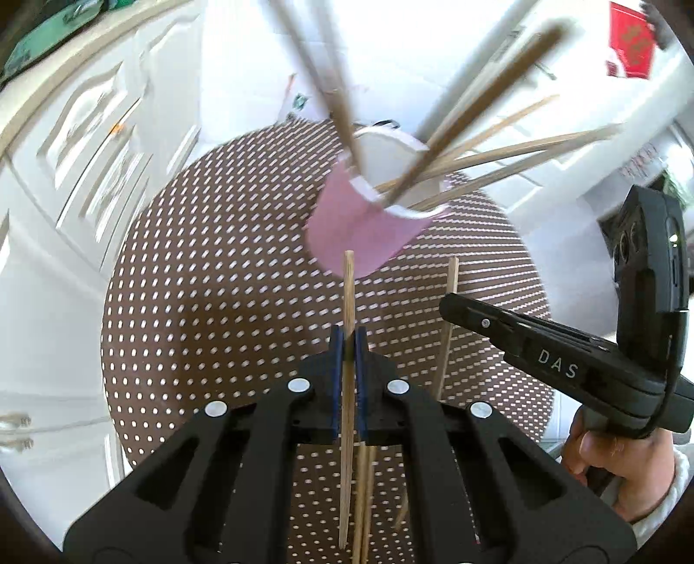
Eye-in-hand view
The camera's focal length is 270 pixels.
How far away from the viewer does the point at <514, 216> sit?
Options: 19.5 centimetres | 125.6 centimetres | 36.3 centimetres | 67.5 centimetres
Answer:
125.6 centimetres
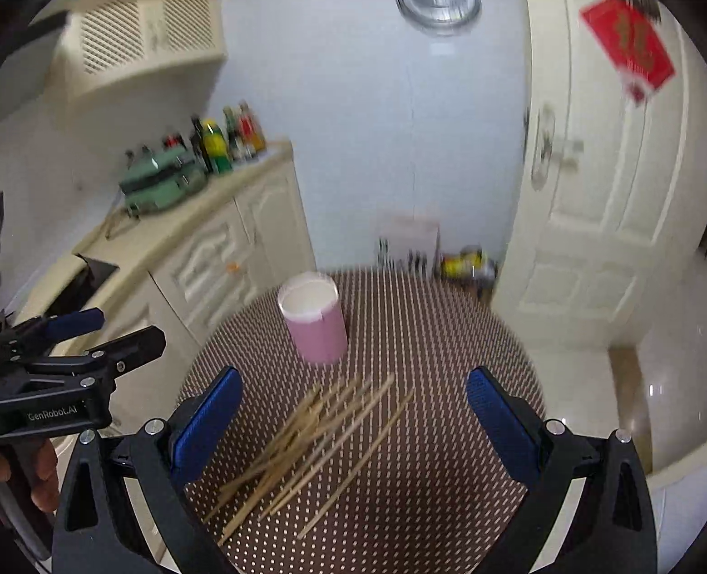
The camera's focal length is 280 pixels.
How far away from the viewer does the point at <309, 227> sit?
Options: 266.8 centimetres | 134.9 centimetres | 527.3 centimetres | 68.3 centimetres
Answer:
134.9 centimetres
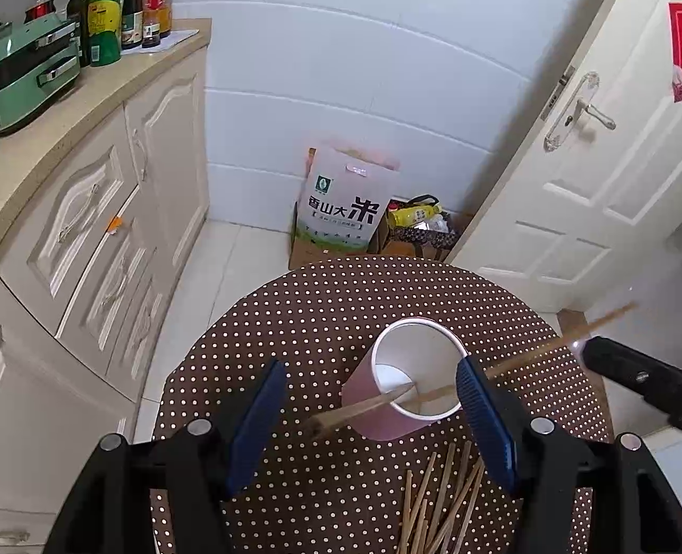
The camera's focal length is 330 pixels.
How far away from the viewer does the point at <555, 442> sit?
Options: 3.9 centimetres | 12.8 centimetres | 5.8 centimetres | 8.6 centimetres
Answer:
5.8 centimetres
